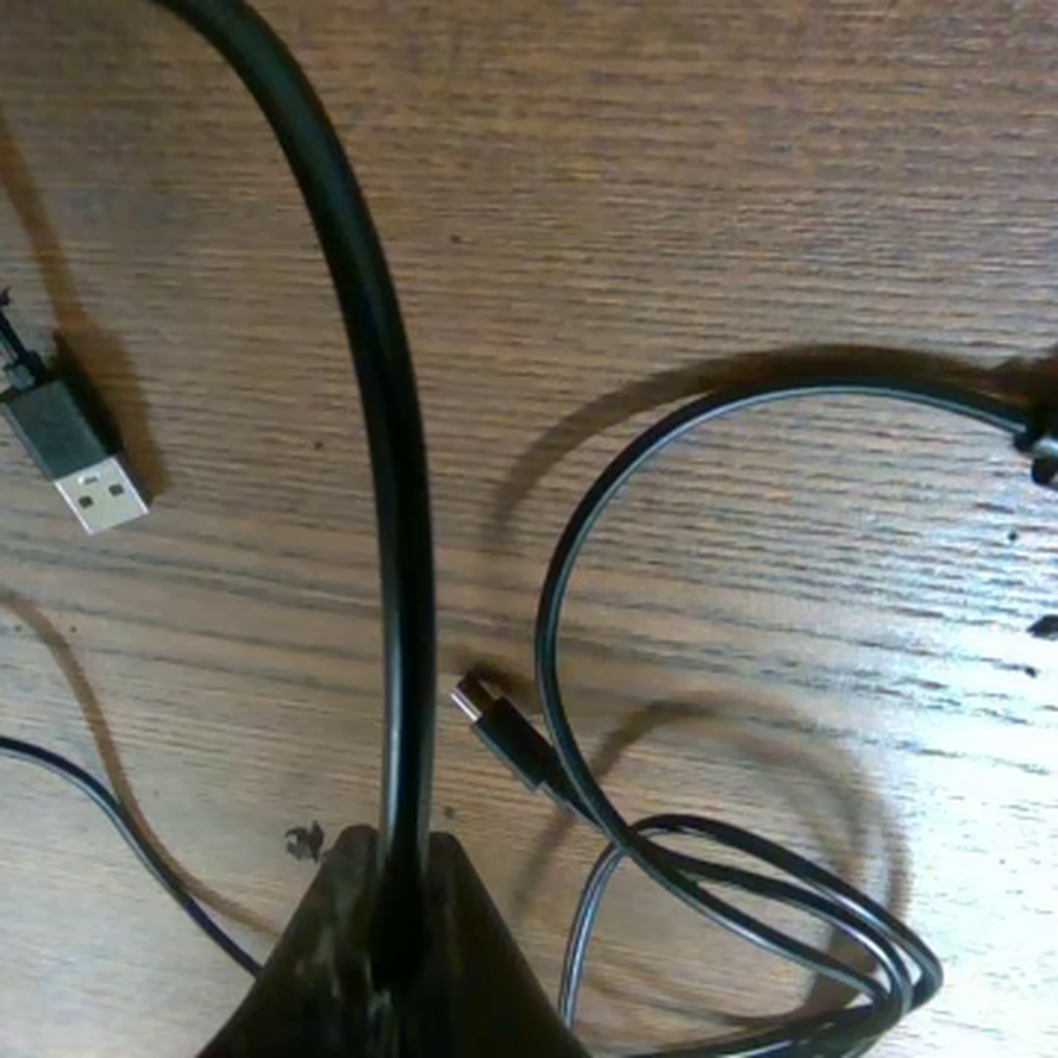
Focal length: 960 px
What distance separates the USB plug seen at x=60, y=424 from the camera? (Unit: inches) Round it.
About 6 inches
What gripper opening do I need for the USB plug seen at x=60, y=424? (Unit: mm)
About 14 millimeters
